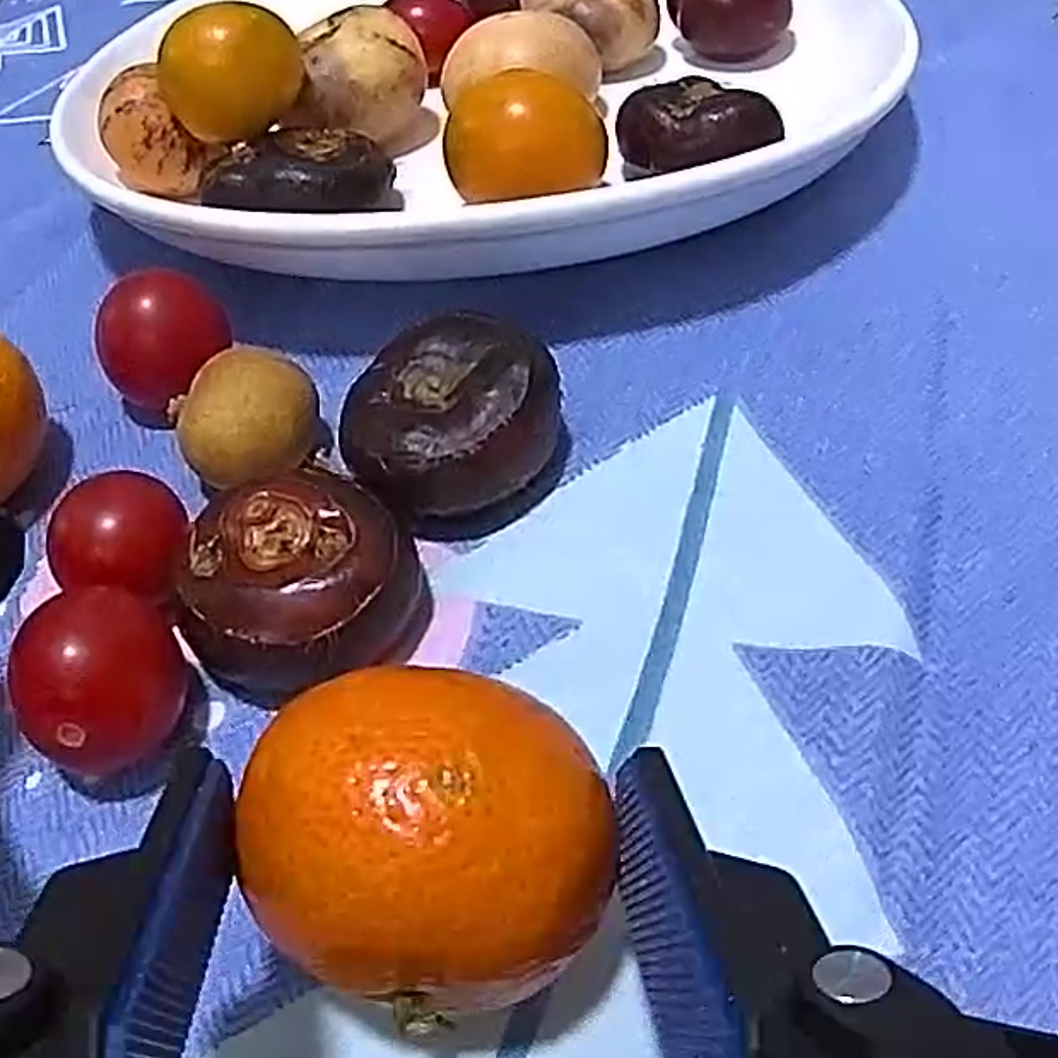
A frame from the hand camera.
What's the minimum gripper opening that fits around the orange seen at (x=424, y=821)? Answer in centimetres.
Looks like 4.3cm.
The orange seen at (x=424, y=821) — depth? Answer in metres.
About 0.105m.
